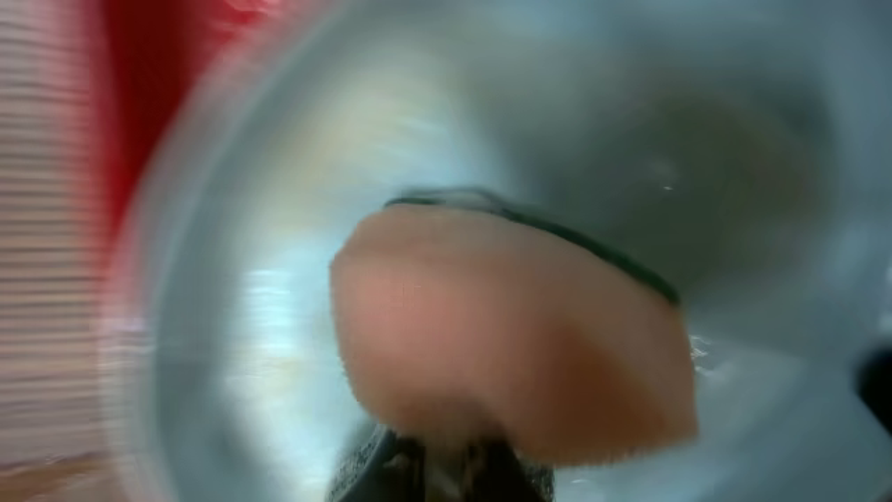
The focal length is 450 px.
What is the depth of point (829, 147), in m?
0.09
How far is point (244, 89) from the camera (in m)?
0.07
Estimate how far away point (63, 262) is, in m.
0.09
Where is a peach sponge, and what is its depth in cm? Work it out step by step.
Location: (516, 350)
Edges: (498, 436), (534, 227)
Size in the image = sqrt((534 - 498)^2 + (436 - 227)^2) = 212 px
Real size: about 3.7 cm
Depth = focal length * real size / size in the image = 450 * 3.7 / 212 = 7.9 cm
